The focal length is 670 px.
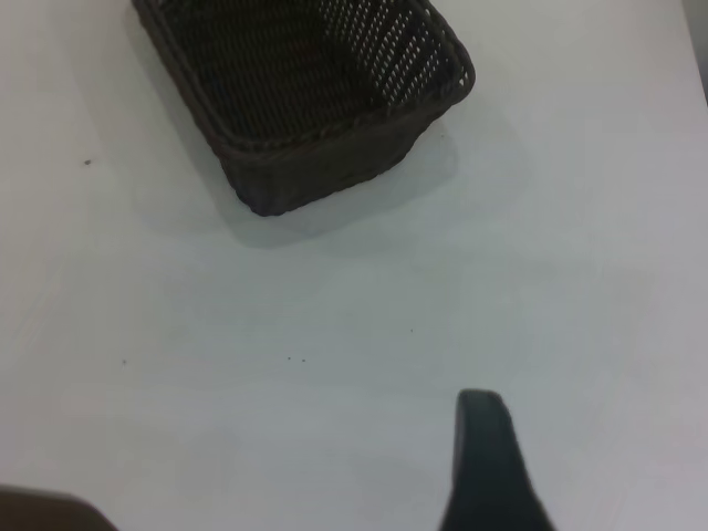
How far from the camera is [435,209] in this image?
0.54 metres

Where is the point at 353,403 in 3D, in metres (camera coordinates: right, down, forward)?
(0.004, 0.088, 0.448)

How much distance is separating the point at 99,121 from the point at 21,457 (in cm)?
27.2

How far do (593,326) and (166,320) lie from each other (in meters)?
0.31

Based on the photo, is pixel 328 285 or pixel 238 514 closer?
pixel 238 514

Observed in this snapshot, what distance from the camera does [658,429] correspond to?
0.46m

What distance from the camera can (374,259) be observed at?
1.663 ft

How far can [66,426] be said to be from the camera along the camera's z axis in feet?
1.40

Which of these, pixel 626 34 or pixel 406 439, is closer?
pixel 406 439

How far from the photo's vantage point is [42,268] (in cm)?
48.1

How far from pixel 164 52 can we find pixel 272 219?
0.459ft

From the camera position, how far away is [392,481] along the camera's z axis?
0.42 m

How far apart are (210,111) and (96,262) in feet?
0.48

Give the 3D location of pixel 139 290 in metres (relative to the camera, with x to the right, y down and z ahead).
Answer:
(-0.147, 0.014, 0.478)

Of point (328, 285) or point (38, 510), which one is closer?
point (38, 510)

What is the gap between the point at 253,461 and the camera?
0.42m

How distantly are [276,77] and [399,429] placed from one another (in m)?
0.31

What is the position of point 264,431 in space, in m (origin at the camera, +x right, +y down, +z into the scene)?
(-0.053, 0.104, 0.434)

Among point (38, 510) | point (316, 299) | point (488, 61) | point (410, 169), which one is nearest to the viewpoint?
point (38, 510)

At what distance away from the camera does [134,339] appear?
0.46 metres

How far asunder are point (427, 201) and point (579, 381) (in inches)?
6.98

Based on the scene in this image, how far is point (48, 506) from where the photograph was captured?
40.2 centimetres

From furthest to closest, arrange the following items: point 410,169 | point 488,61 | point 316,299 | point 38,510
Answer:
point 488,61
point 410,169
point 316,299
point 38,510
